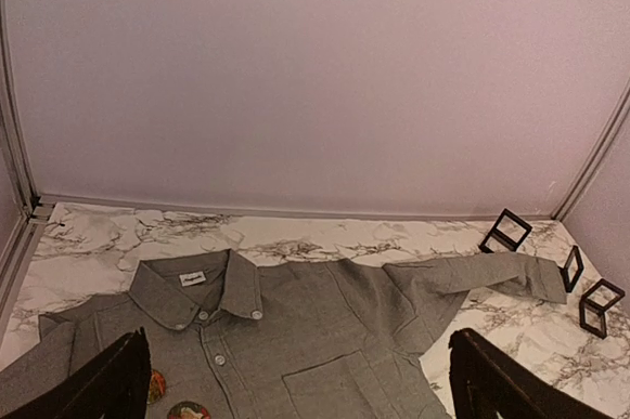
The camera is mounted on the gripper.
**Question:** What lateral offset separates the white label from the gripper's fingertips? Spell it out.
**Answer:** Six inches left

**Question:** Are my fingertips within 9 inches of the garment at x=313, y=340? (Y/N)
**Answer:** N

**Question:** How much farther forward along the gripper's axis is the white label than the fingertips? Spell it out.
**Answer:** Eleven inches

